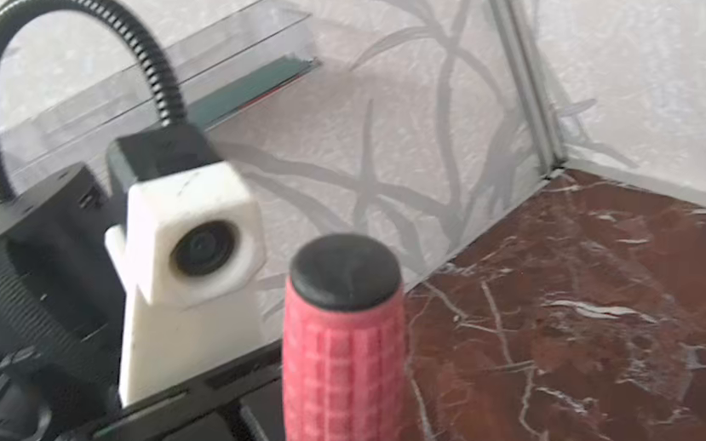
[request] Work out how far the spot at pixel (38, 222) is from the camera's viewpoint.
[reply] approximately 223 mm
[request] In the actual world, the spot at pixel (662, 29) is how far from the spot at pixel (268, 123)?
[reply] approximately 477 mm
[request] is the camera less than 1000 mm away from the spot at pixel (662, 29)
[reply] yep
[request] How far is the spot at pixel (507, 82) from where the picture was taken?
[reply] approximately 866 mm
